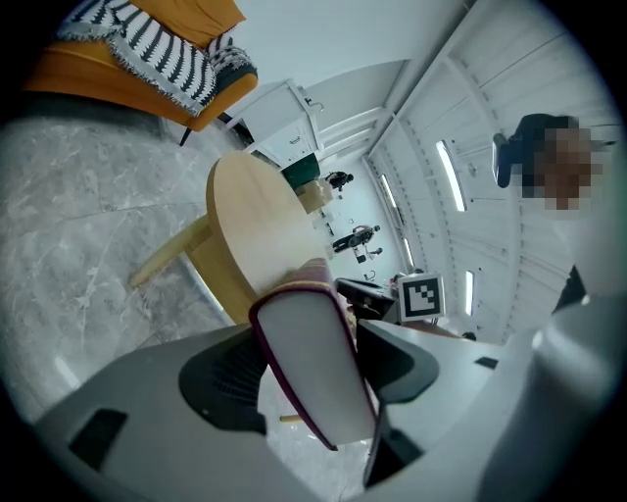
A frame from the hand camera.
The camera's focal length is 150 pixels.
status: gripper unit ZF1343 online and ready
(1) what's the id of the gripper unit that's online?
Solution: ZF1343
(2) How far away does the book at <310, 354> sit from the point where this was shot? Tell me briefly.
Solution: Measured from the camera, the book at <310, 354> is 0.085m away.
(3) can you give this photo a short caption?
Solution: gripper holding a thick book near a round wooden table
(4) distance camera pixel <300, 232>
Tell me briefly.
Solution: Pixel <300, 232> is at a depth of 0.414m.
(5) Estimate the true distance between pixel <297, 302> and the book at <310, 354>. Tell me briefly.
Solution: The distance from pixel <297, 302> to the book at <310, 354> is 0.036m.
(6) What's the distance from my viewpoint to pixel <259, 281>? Use a full sentence.
Solution: The distance between the camera and pixel <259, 281> comes out to 0.164m.
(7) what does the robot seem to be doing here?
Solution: it seems to be picking up or placing a thick book by a small wooden table.
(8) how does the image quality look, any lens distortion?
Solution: strong fisheye distortion, dark corners, a bit soft
